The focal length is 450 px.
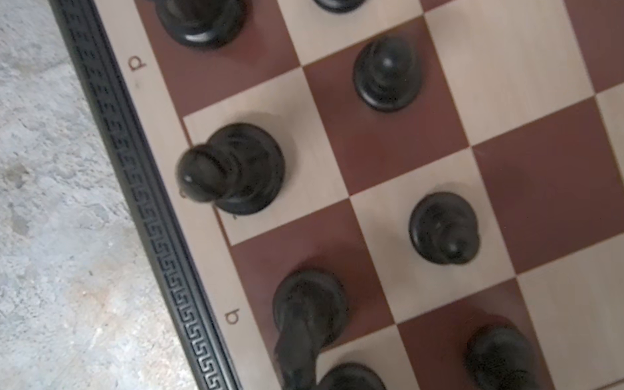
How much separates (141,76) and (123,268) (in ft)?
0.17

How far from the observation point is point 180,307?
0.11 metres

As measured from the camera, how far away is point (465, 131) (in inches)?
4.05

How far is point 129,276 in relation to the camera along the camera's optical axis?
134mm

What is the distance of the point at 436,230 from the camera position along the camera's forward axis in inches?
3.85

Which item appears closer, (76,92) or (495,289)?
(495,289)

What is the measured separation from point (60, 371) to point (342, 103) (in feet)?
0.36

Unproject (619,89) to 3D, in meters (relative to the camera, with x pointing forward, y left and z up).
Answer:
(0.098, -0.073, 0.023)

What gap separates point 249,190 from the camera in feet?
0.33

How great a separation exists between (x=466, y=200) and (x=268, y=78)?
0.05 meters

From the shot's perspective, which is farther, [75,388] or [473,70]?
[75,388]

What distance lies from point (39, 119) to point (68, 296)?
4.8 centimetres

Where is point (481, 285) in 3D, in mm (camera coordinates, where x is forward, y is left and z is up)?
(105, -41, -21)

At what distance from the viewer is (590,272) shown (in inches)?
4.01

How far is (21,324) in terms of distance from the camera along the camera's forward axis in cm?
13.9

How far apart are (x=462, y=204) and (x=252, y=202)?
0.05 m

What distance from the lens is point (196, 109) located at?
0.11 metres

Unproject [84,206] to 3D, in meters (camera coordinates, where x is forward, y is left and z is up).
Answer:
(0.134, 0.063, -0.003)

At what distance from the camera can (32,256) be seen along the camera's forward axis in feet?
0.45

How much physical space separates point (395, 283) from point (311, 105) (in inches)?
1.77
